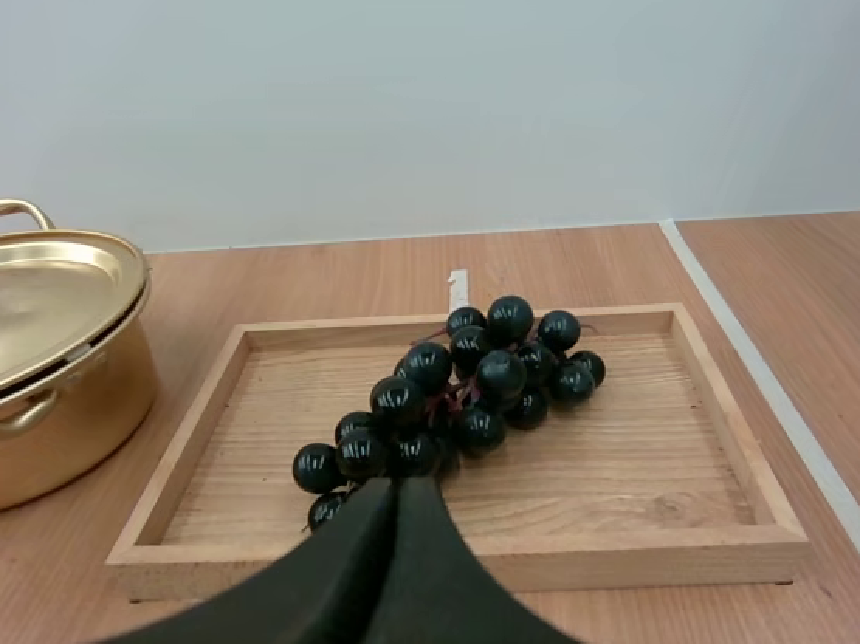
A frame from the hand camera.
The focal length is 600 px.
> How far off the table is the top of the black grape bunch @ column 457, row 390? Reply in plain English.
It reaches 66 millimeters.
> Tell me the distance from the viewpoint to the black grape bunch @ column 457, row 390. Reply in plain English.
The black grape bunch @ column 457, row 390 sits about 263 millimeters away.
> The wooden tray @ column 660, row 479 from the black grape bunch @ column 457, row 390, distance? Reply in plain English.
Best guess: 96 millimeters.
